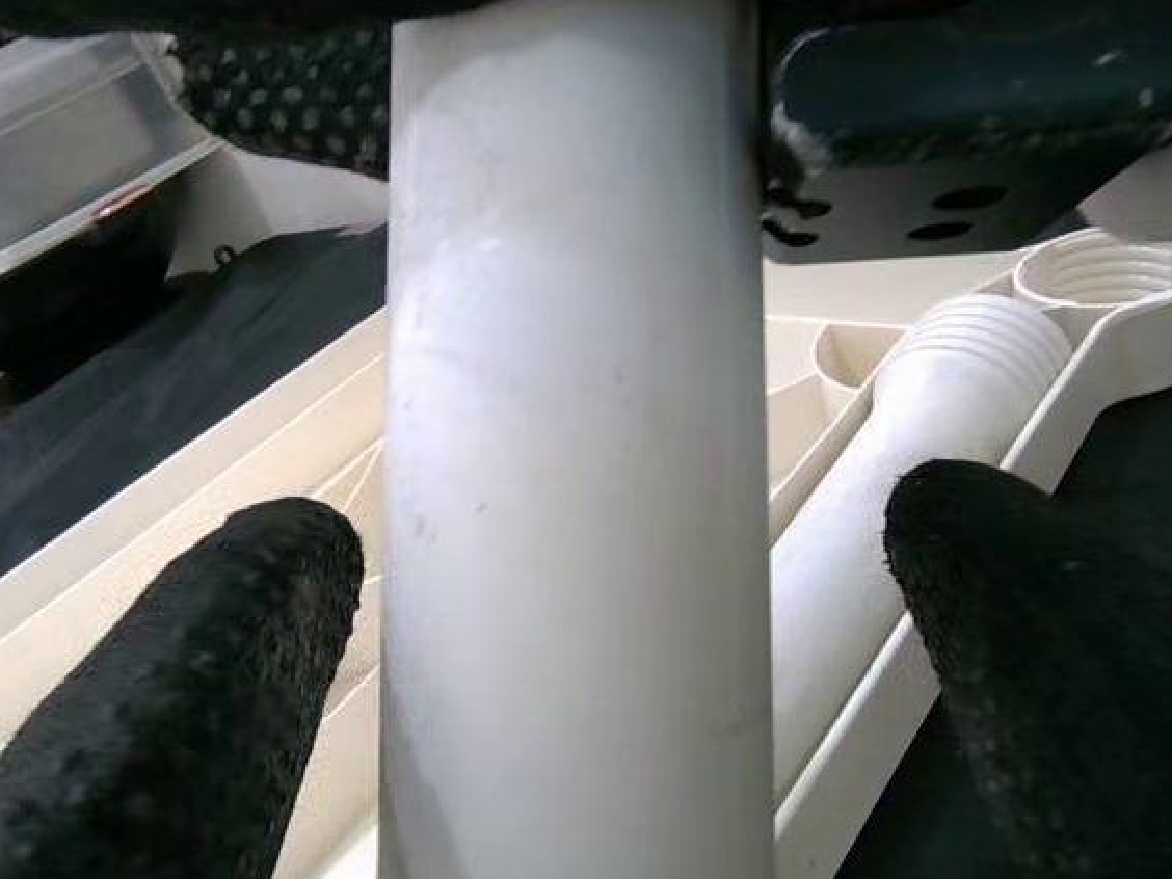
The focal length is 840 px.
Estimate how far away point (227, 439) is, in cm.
40.6
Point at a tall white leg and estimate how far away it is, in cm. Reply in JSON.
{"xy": [578, 632], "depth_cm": 7.1}
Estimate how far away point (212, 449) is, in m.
0.401
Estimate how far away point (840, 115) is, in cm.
6.6
